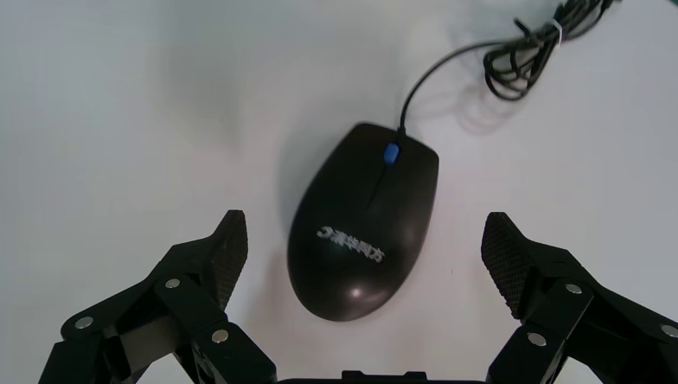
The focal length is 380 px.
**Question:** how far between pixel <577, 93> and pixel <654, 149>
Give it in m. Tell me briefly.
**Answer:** Between pixel <577, 93> and pixel <654, 149>, the distance is 0.058 meters.

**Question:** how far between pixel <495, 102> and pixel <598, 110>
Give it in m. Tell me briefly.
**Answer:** Between pixel <495, 102> and pixel <598, 110>, the distance is 0.071 meters.

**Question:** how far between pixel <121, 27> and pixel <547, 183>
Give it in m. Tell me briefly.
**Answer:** Between pixel <121, 27> and pixel <547, 183>, the distance is 0.274 meters.

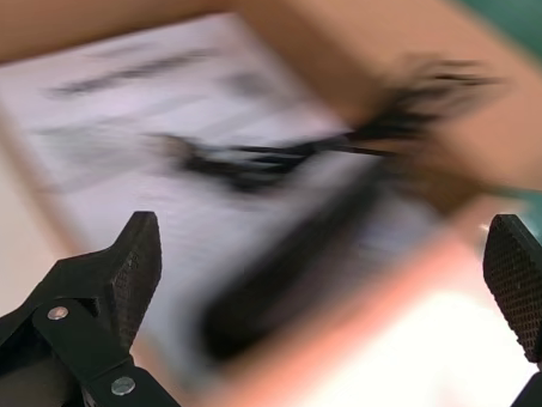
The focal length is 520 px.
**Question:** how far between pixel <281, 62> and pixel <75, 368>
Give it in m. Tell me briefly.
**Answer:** Between pixel <281, 62> and pixel <75, 368>, the distance is 0.272 meters.

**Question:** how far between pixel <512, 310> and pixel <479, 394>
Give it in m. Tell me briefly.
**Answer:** Between pixel <512, 310> and pixel <479, 394>, the distance is 0.138 meters.

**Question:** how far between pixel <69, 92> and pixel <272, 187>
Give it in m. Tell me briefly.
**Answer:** Between pixel <69, 92> and pixel <272, 187>, the distance is 0.118 meters.

